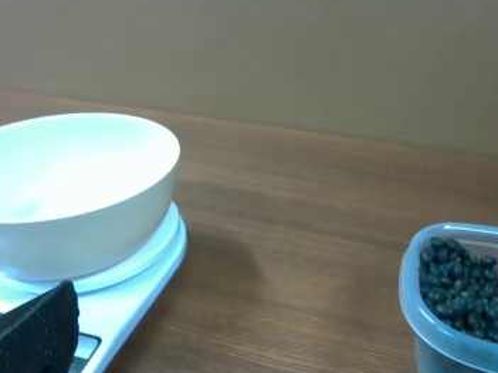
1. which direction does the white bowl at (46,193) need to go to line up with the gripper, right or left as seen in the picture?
right
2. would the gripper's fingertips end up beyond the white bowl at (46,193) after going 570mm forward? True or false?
True
